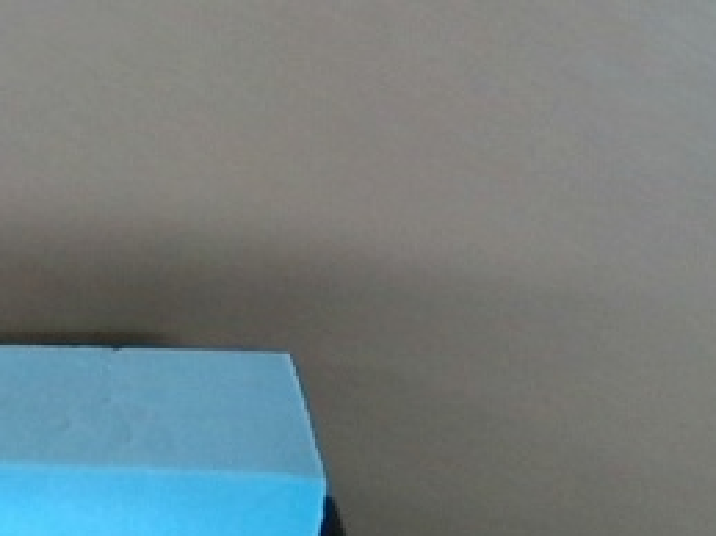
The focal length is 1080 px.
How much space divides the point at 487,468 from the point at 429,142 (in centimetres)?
6.7

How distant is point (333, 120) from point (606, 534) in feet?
0.340

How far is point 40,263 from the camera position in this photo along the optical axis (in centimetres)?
19.1

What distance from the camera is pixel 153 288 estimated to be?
0.198m

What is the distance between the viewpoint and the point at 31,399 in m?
0.153

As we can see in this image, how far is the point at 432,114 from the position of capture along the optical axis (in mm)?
206

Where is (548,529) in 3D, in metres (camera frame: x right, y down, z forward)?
(0.037, 0.052, 0.232)

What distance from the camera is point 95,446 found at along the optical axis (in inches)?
5.56

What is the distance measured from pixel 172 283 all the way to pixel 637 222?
93 millimetres

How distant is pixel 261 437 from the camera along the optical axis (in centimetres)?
14.9

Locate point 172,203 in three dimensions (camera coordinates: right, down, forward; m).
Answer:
(-0.034, -0.012, 0.195)

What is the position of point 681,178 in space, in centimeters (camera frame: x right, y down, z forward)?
(6.3, -1.8, 22.5)

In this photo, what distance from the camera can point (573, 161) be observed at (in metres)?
0.217

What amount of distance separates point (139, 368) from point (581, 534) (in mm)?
109

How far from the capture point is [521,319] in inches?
8.69

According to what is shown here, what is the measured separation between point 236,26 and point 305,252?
0.045 m

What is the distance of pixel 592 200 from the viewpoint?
0.721 feet
